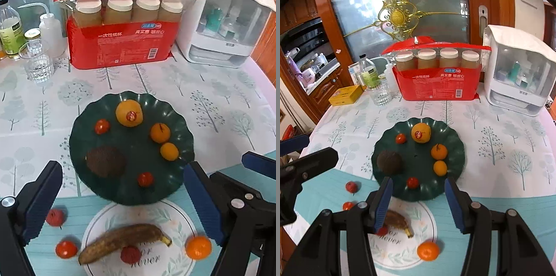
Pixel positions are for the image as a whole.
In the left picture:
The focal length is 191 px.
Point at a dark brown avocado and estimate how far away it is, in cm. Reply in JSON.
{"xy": [106, 161], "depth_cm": 29.6}
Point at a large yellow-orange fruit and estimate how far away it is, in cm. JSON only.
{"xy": [129, 113], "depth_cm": 36.5}
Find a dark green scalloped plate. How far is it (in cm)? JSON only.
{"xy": [171, 180], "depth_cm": 32.9}
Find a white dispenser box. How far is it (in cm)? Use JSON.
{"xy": [221, 19], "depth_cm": 43.6}
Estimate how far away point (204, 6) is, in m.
0.391
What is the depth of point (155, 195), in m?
0.308
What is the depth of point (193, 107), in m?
0.451
